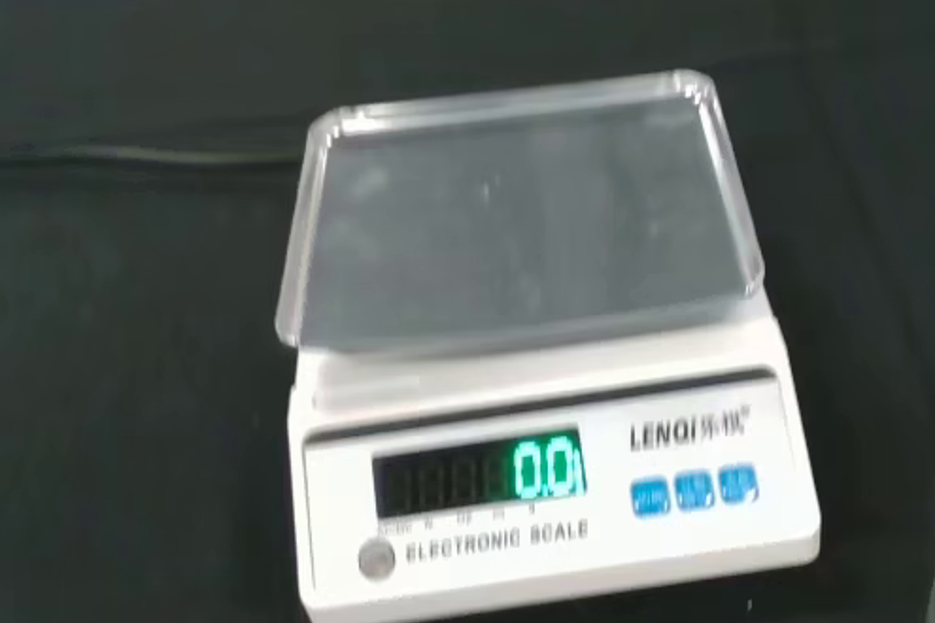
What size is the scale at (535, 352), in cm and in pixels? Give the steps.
True size ≈ 18.5 cm
Edges: (295, 378), (770, 307)
Size in the image = √((770 - 295)² + (378 - 307)²) = 480 px
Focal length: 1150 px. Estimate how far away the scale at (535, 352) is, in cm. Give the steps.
Distance = focal length · true size / size in the image = 1150 · 18.5 / 480 = 44.3 cm
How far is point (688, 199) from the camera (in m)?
0.473
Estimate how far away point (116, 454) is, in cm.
49.6
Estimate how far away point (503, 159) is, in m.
0.503
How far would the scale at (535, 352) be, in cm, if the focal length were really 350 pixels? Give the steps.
Distance = focal length · true size / size in the image = 350 · 18.5 / 480 = 13.5 cm
